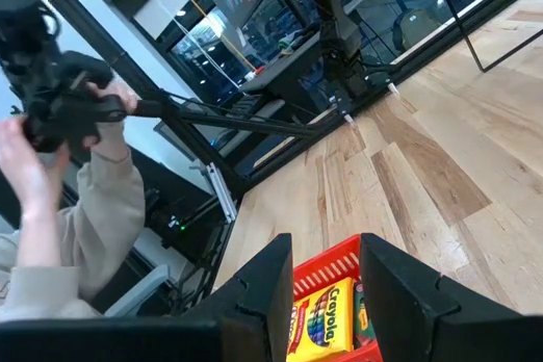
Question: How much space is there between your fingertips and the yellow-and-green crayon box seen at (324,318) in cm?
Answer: 18

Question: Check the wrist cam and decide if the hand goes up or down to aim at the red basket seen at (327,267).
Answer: down

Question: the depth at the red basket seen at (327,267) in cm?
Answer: 31

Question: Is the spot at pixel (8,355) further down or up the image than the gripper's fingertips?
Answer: down

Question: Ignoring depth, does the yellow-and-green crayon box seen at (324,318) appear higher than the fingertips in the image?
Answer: no

